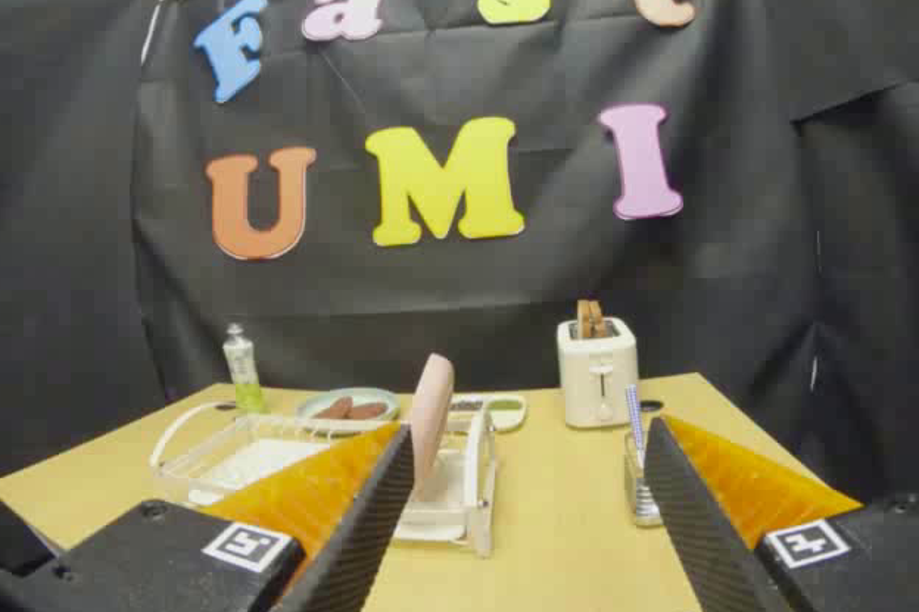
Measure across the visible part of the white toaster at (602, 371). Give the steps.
Physical size ≈ 12.0 cm
Edge pixels: (560, 376), (636, 368)
Apparent size = √((636 - 560)² + (376 - 368)²) = 76 px
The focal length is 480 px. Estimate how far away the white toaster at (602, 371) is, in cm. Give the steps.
Depth = focal length × physical size / apparent size = 480 × 12.0 / 76 = 75.8 cm
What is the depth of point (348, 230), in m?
1.053
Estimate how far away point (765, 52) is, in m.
1.074
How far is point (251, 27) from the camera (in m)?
1.032
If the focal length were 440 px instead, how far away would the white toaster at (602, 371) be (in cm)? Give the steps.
Depth = focal length × physical size / apparent size = 440 × 12.0 / 76 = 69.5 cm
